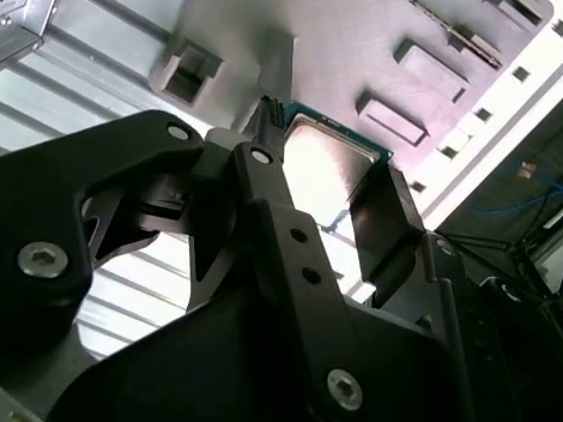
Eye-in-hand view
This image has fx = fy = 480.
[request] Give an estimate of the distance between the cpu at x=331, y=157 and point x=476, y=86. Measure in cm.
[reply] 24.4
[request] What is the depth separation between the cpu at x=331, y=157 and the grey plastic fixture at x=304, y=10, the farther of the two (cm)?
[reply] 16.8
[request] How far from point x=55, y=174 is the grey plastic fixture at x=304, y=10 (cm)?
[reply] 27.7
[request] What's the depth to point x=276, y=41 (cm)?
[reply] 33.2
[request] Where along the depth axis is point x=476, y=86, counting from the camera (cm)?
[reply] 34.4
